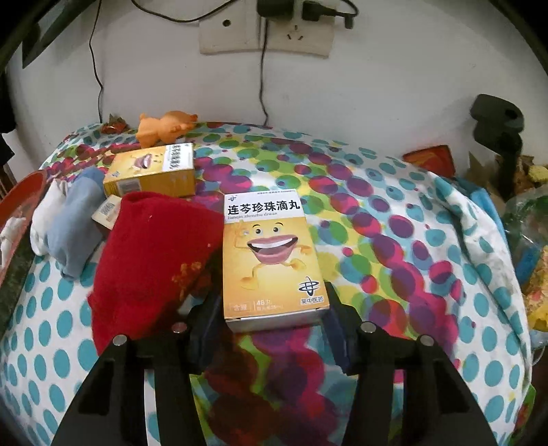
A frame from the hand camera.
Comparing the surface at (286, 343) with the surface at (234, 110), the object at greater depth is the surface at (234, 110).
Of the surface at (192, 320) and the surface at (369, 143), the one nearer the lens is the surface at (192, 320).
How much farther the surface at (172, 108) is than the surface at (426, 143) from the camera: 2.1 inches.
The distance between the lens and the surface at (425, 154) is 8.7 inches.
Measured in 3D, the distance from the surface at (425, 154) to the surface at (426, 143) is 0.7 inches.
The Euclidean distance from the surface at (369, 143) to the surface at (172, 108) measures 12.1 inches.
